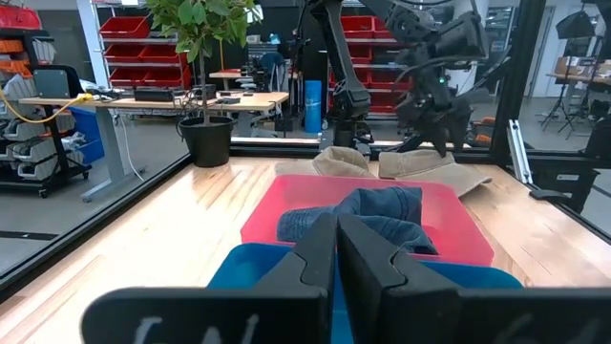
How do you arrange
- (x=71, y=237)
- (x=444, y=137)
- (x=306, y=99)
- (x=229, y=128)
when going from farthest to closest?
(x=306, y=99) → (x=229, y=128) → (x=444, y=137) → (x=71, y=237)

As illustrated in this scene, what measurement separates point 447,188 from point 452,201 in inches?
0.94

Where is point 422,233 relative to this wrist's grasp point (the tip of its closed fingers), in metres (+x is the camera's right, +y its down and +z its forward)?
(0.112, 0.043, 0.219)

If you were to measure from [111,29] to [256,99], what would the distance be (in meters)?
4.298

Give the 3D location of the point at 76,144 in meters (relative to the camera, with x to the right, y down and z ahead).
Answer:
(-2.301, -0.301, 3.045)

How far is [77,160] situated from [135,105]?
1.442 metres

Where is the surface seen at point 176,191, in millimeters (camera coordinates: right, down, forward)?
(-253, 32, 592)

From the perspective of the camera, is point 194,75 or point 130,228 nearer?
point 130,228

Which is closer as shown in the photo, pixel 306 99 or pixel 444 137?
pixel 444 137

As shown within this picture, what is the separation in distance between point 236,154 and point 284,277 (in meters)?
0.758

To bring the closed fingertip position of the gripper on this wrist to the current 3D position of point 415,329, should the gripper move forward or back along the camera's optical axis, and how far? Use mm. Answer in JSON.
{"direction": "back", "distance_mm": 62}

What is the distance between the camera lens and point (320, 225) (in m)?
0.093

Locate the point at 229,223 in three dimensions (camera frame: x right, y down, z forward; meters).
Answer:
(-0.122, 0.075, 0.481)

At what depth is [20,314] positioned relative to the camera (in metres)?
0.307

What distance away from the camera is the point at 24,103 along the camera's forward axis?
236.5 cm

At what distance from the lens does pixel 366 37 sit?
178.40 inches

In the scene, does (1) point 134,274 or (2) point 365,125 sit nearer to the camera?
(1) point 134,274

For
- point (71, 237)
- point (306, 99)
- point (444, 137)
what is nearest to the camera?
point (71, 237)

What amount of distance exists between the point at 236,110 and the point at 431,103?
1650 mm

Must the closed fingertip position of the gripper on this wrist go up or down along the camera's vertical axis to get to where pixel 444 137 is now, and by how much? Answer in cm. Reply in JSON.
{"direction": "up", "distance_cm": 9.1}

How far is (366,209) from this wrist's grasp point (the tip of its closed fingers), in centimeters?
30.1

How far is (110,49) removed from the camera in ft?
16.620

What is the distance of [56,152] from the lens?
273.4 cm

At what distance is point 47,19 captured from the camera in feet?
14.235

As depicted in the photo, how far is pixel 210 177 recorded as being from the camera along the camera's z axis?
66.2 cm

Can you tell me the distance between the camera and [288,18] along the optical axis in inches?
190.20

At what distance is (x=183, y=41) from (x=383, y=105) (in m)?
4.478
